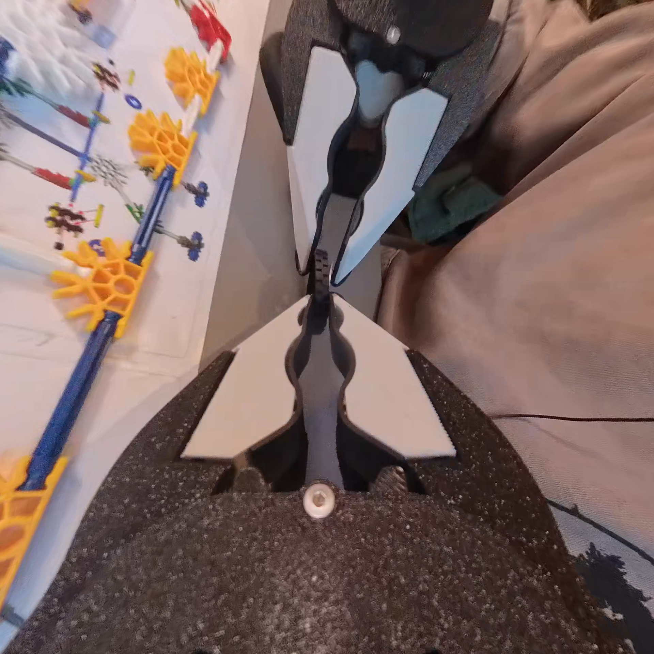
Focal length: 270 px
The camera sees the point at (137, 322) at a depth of 108 millimetres.
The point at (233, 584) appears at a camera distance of 42 millimetres.
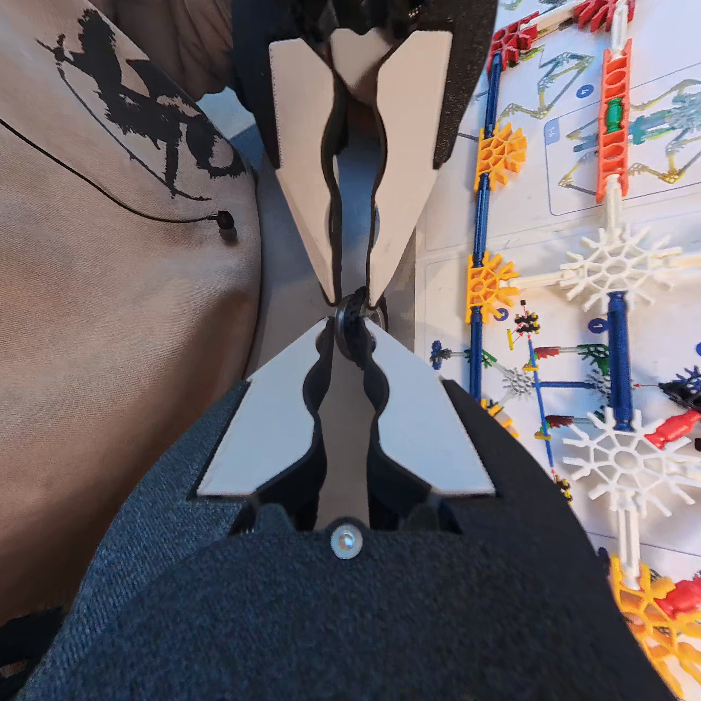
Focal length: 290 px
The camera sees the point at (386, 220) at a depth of 126 millimetres.
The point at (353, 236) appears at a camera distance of 206 millimetres.
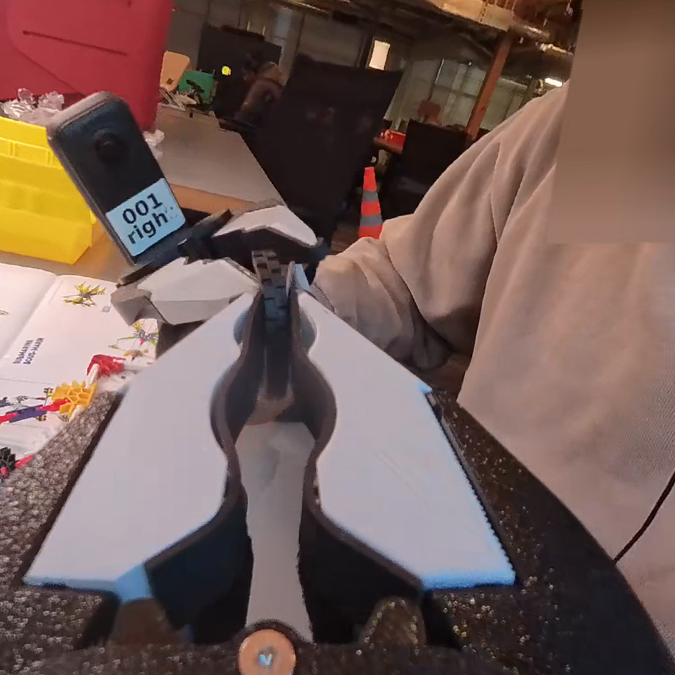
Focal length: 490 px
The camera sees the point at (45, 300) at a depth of 416 millimetres.
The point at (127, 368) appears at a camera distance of 359 millimetres.
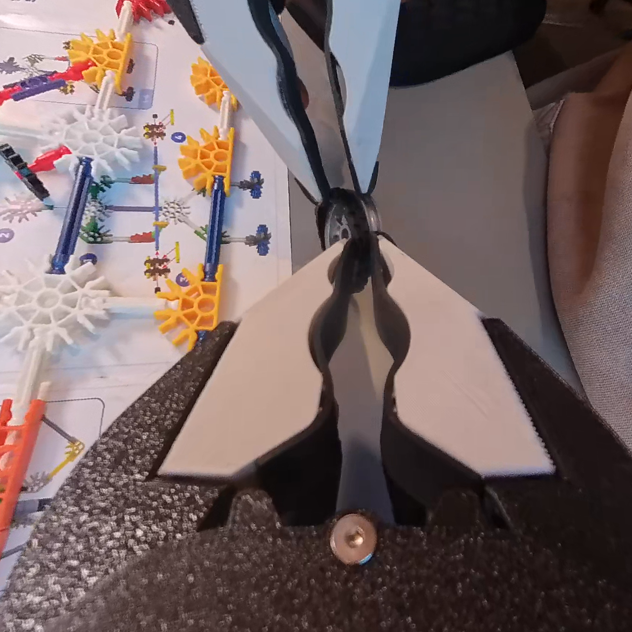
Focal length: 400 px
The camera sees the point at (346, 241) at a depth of 131 millimetres.
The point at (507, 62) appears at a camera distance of 246 millimetres.
